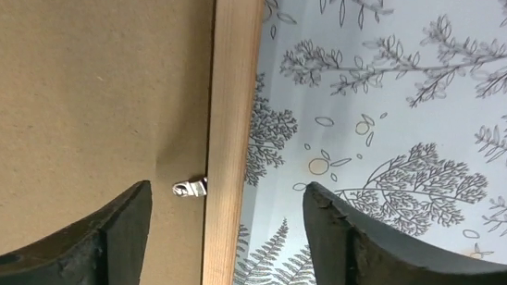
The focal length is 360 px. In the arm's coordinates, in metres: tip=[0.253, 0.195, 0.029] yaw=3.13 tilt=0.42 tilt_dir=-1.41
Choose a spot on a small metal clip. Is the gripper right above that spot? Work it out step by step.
Small metal clip: at (182, 189)
Where the gripper would land: (227, 184)
Offset right in the image ≈ -0.021 m
Offset up in the image ≈ -0.008 m
Image right, in the arm's axes = (cos(yaw), sin(yaw)) = (cos(3.13), sin(3.13)) = (-1.000, 0.012)
Image up, in the arm's axes = (-sin(yaw), cos(yaw)) = (-0.012, -1.000)
Move = offset right × image right + offset up × image up = -0.021 × (-1.000, 0.012) + (-0.008) × (-0.012, -1.000) = (0.021, 0.008) m
New position = tip + move = (0.253, 0.195) + (0.021, 0.008) = (0.274, 0.203) m
Distance to move = √(0.021² + 0.008²) = 0.022 m
Lined up (within 0.02 m)? 0.022 ≥ 0.02, so no
